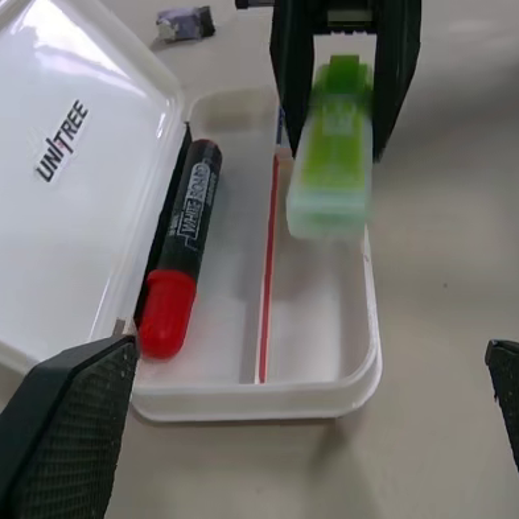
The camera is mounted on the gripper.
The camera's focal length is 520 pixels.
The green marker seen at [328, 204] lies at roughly 17.7 cm from the camera.
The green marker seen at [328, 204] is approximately 2.7 cm in width.
